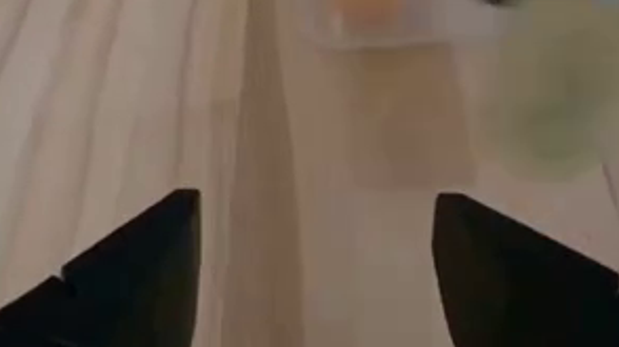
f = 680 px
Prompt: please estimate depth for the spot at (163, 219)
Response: 0.094m

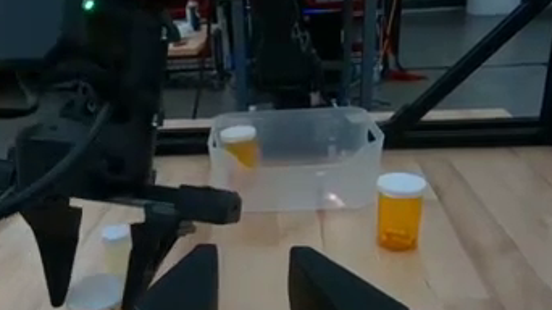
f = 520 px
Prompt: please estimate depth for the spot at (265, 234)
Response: 0.552m

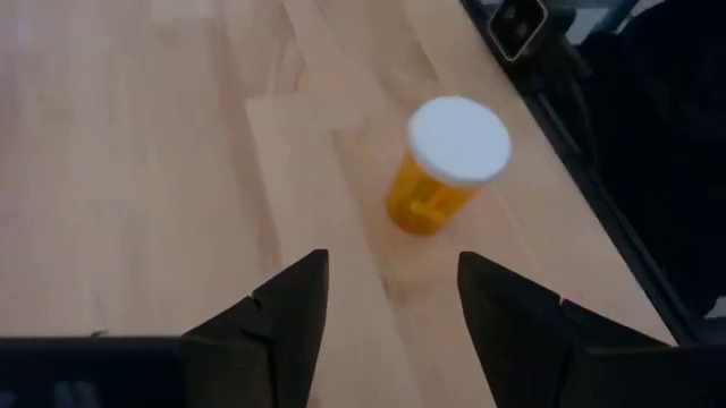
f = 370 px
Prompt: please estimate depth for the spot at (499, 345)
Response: 0.080m

